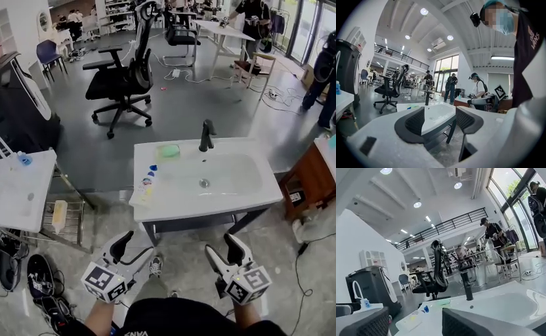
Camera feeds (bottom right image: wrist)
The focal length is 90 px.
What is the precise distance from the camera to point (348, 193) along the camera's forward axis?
854 mm

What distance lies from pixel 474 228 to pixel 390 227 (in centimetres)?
692.8

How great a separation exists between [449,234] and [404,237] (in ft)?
13.620

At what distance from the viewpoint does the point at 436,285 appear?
4.435 ft

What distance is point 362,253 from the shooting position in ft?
6.749

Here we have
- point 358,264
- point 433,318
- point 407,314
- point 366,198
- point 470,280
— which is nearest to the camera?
point 433,318

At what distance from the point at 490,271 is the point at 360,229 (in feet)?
16.060

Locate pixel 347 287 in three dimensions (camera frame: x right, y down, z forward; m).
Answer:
(-1.564, 0.580, 0.866)

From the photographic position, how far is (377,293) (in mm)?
1066

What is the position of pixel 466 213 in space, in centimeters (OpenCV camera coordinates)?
(198.5, -281.4, 668.6)

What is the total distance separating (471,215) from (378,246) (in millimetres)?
6429

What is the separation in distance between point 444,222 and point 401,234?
4.048 metres

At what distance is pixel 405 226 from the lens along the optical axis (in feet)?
24.093

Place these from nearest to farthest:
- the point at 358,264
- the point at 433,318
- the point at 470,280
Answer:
the point at 433,318 → the point at 358,264 → the point at 470,280

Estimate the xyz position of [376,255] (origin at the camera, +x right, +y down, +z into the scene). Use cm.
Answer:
(-230.3, 6.7, 263.2)

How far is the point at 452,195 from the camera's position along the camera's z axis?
22.516ft

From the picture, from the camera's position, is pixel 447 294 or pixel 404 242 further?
pixel 404 242

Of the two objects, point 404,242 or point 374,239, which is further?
point 404,242

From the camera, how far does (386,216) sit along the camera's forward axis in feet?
21.158

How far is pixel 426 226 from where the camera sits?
25.490ft

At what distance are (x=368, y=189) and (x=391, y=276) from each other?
564.1 cm

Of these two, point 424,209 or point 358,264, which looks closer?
point 358,264

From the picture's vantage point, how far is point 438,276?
137.3 centimetres
